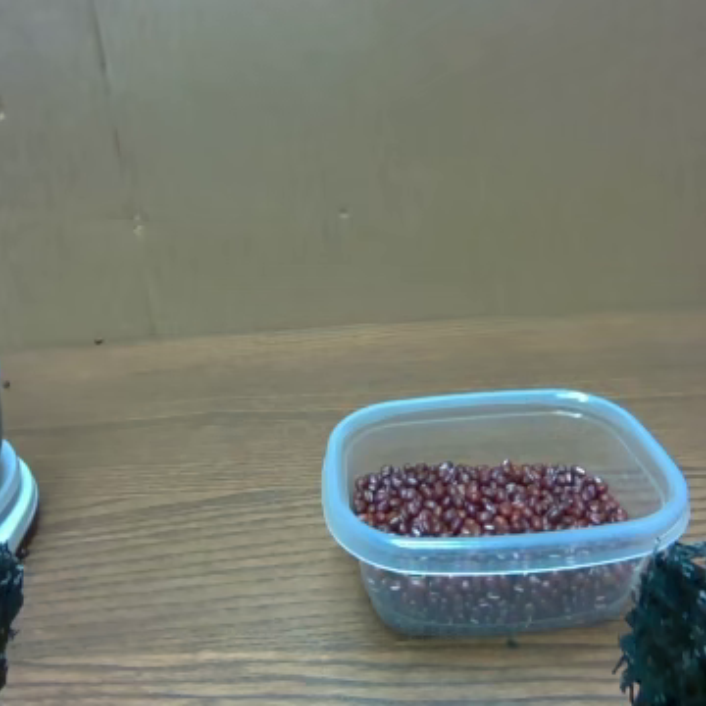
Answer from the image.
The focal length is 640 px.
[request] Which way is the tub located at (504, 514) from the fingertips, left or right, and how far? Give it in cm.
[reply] 8.2 to the right
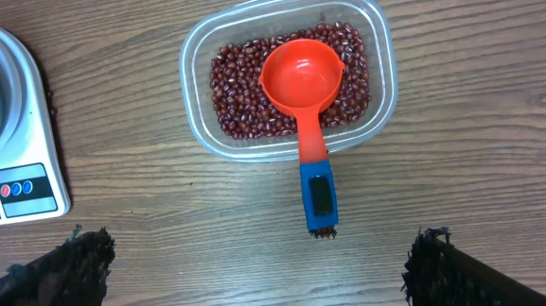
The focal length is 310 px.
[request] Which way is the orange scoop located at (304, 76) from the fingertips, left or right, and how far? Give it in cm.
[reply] 3.4 to the right
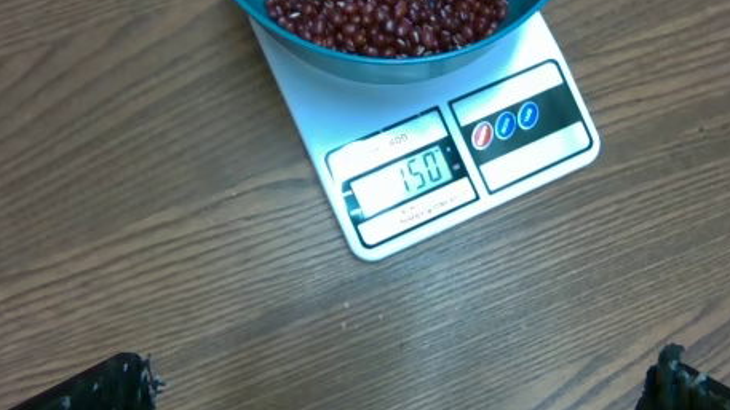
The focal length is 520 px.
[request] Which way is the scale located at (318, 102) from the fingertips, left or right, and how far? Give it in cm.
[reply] 4.7 to the left
